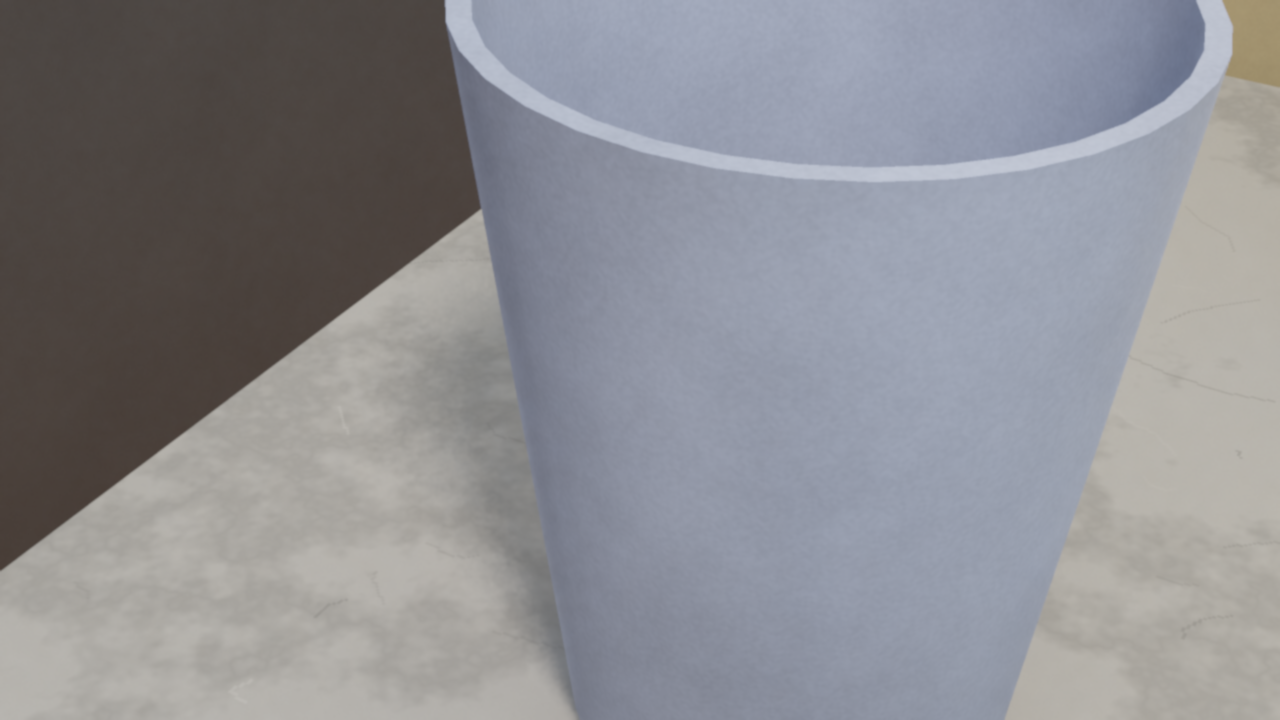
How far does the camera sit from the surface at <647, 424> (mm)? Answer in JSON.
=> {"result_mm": 218}
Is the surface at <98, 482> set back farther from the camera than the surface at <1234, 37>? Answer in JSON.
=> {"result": true}
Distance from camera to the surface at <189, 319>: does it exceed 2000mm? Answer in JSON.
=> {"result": false}
